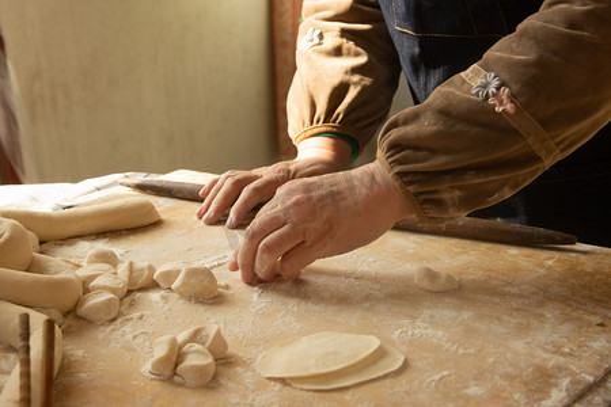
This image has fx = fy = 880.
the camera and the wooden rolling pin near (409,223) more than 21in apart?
yep

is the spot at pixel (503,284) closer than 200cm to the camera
yep

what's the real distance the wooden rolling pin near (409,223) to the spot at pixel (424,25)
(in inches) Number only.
9.5

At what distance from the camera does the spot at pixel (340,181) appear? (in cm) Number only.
89.3

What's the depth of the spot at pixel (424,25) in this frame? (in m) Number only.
1.068

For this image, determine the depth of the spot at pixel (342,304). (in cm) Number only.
87.2

